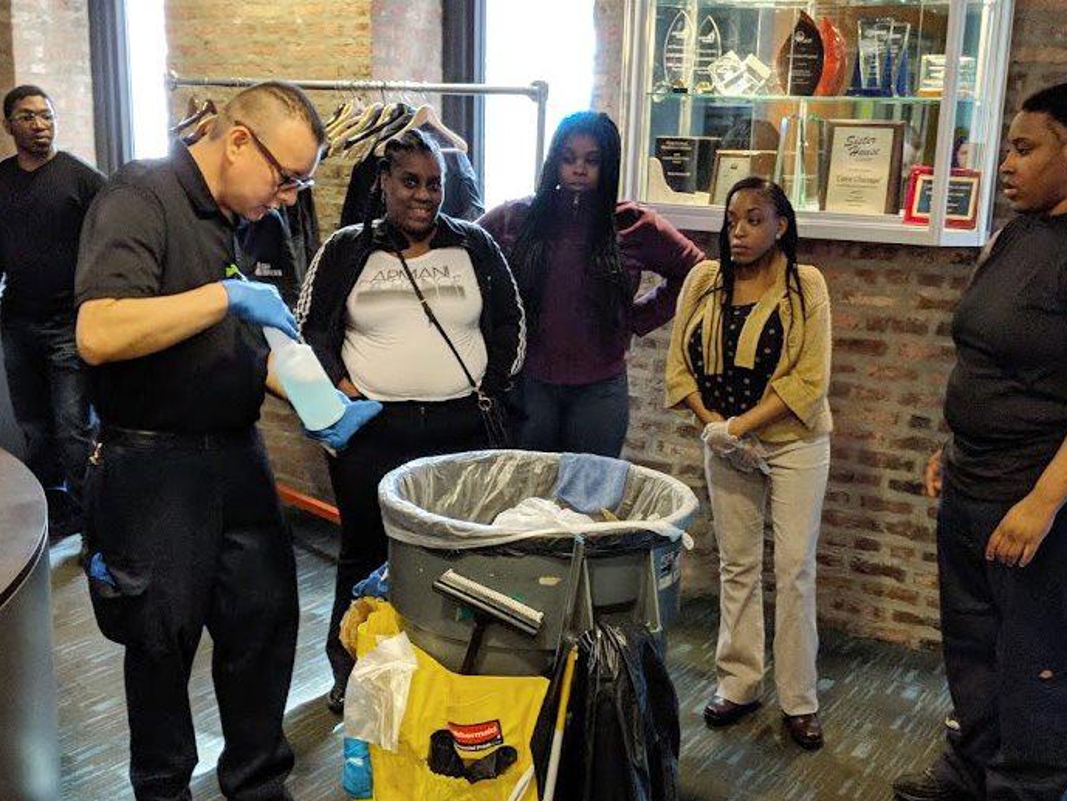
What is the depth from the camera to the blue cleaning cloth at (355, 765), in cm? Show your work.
Edge pixels: (355, 737), (355, 800)
Physical size across the line of sight ≈ 12.3 cm
Size in the image = 800 − 737 = 63 px
Focal length ≈ 1320 px
Depth = focal length × physical size ÷ size in the image = 1320 × 12.3 ÷ 63 = 257.7 cm
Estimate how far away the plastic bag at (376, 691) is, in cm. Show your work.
Edge pixels: (399, 631), (371, 745)
Physical size across the line of sight ≈ 22.0 cm
Size in the image = √((399 − 371)² + (745 − 631)²) = 117 px
Depth = focal length × physical size ÷ size in the image = 1320 × 22.0 ÷ 117 = 248.2 cm
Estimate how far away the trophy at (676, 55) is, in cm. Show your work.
Edge pixels: (680, 9), (675, 92)
Physical size across the line of sight ≈ 26.5 cm
Size in the image = √((680 − 675)² + (92 − 9)²) = 83 px
Depth = focal length × physical size ÷ size in the image = 1320 × 26.5 ÷ 83 = 421.4 cm
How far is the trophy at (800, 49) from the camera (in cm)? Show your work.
Edge pixels: (806, 12), (789, 95)
Physical size across the line of sight ≈ 25.5 cm
Size in the image = √((806 − 789)² + (95 − 12)²) = 85 px
Depth = focal length × physical size ÷ size in the image = 1320 × 25.5 ÷ 85 = 396.0 cm
